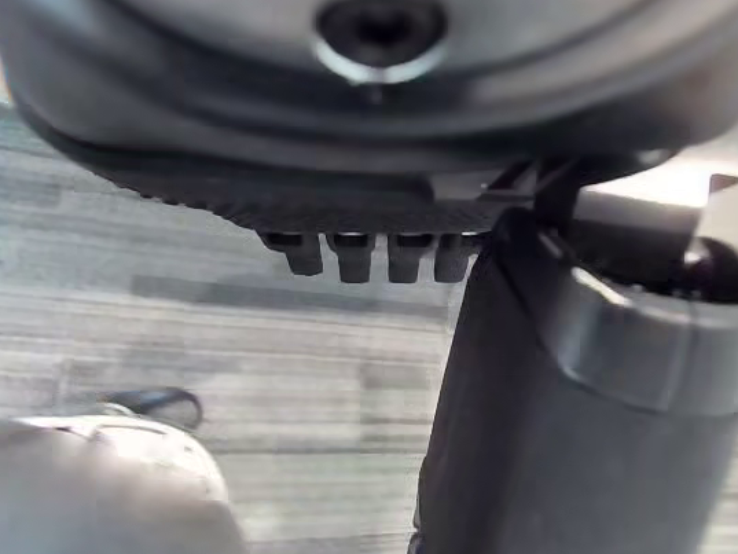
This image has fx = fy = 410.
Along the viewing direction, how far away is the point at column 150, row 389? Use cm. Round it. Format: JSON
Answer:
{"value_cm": 53}
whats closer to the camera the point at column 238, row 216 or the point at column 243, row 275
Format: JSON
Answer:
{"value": "point at column 238, row 216"}
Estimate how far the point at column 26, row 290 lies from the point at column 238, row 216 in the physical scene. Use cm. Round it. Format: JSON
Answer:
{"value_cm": 60}
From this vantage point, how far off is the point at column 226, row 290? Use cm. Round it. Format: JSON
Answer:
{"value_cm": 57}
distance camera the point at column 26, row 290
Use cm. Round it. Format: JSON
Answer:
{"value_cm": 52}
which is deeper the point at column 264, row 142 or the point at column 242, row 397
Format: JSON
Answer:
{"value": "point at column 242, row 397"}
